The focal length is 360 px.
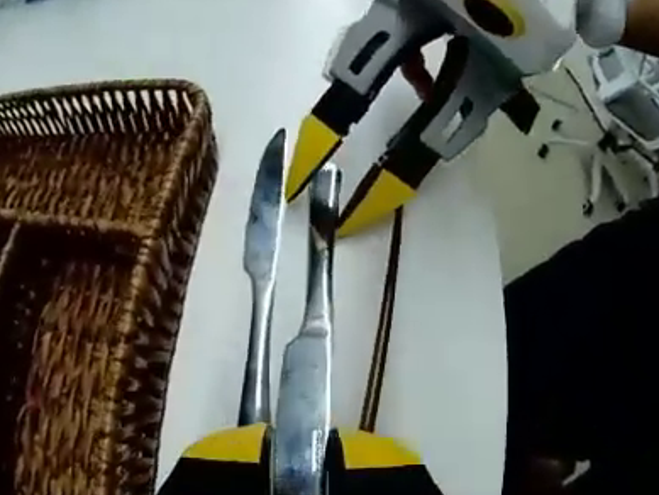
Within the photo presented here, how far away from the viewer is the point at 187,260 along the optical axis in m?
0.173

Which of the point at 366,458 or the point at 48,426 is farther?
the point at 48,426

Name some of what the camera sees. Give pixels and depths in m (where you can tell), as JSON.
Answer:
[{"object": "long silver utensil", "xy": [305, 356]}, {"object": "brown chopstick", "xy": [383, 304], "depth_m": 0.186}, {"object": "wicker tray", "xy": [82, 322], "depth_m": 0.152}, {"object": "serrated table knife", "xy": [260, 272], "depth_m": 0.185}]

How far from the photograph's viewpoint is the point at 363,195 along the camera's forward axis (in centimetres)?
18.8

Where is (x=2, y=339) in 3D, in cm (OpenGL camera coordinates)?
(-16.2, -4.6, -11.8)

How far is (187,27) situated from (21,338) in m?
0.318

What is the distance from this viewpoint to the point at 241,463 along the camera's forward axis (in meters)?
0.077

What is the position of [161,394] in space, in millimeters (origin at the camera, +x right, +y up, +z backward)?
(-78, -69, -146)

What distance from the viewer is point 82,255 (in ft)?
0.521

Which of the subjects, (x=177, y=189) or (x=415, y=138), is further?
(x=415, y=138)

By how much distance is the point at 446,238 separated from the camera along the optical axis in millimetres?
213

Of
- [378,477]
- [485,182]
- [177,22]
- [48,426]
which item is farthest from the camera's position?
[177,22]

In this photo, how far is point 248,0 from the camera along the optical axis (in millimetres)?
333

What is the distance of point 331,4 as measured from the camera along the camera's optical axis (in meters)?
0.346

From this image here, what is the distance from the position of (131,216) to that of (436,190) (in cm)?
19.1

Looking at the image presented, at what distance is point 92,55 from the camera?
26.5 cm

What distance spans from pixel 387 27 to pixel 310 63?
0.148 metres

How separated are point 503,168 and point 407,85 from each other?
121.5 centimetres
